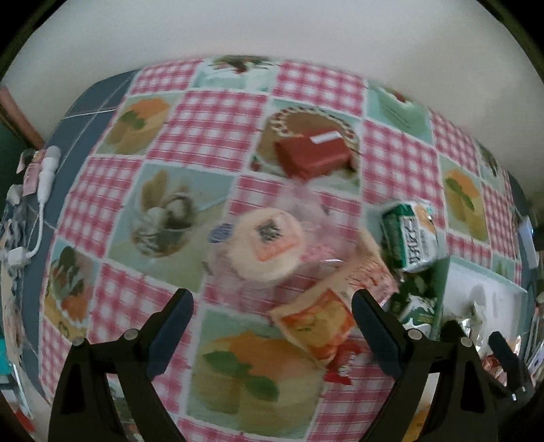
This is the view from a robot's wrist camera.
point (221, 394) z-depth = 14 cm
the red rectangular carton near (315, 155) distance from viewpoint = 18 cm
estimated depth of the orange crinkled foil snack packet near (318, 321) = 13 cm
